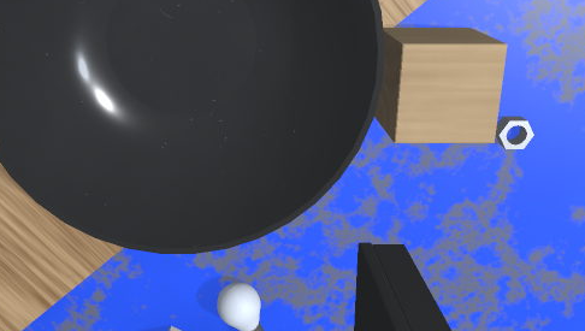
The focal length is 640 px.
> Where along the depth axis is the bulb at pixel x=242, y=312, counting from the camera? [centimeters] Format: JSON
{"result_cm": 35.8}
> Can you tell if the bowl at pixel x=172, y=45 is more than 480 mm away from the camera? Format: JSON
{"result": false}
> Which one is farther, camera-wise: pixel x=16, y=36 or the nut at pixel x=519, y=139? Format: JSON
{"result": "nut at pixel x=519, y=139"}
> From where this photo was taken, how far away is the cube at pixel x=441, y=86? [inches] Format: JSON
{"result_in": 11.7}
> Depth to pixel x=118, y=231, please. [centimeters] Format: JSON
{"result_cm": 30.1}
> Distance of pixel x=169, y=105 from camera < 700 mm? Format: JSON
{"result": true}
